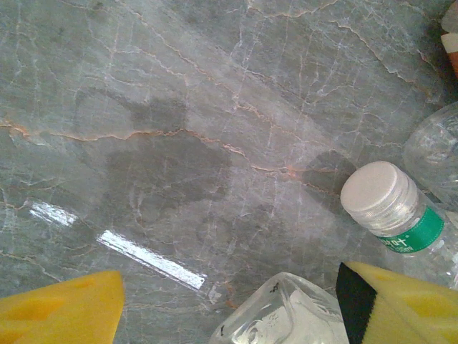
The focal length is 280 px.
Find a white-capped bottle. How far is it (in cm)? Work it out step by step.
Pixel: (381, 197)
Edges: (387, 247), (433, 204)
Size in the image = sqrt((433 - 387)^2 + (247 - 204)^2) = 63 px
Actual size ≈ 3.8 cm
Distance = focal length * actual size / size in the image = 280 * 3.8 / 63 = 16.9 cm
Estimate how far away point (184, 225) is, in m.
0.181
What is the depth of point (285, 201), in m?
0.193
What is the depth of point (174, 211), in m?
0.177
